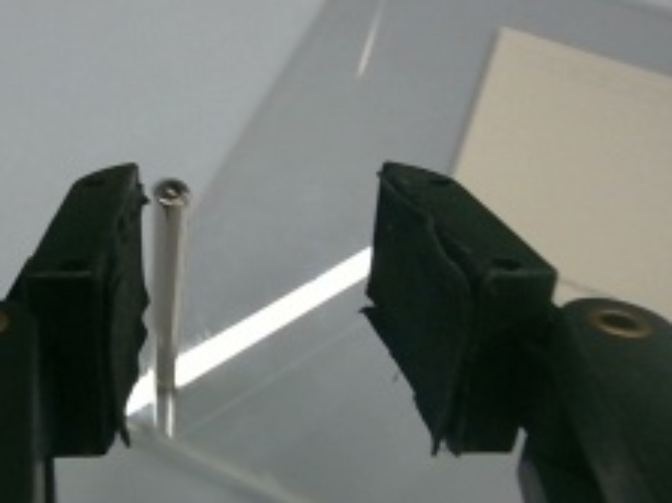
Of point (399, 453) and point (348, 79), the one nearer the lens is point (399, 453).
The camera is separated from point (456, 233) by 9.1 centimeters.
In this image, the depth of point (70, 275) is roughly 7.6 centimeters.
From the lens, point (82, 124) is about 20.0 centimeters away.
A straight line from point (426, 215) to point (82, 124) would be 14.5 centimeters long.
The 3D distance between point (70, 275) and point (399, 453) comes to 10.0 centimeters.
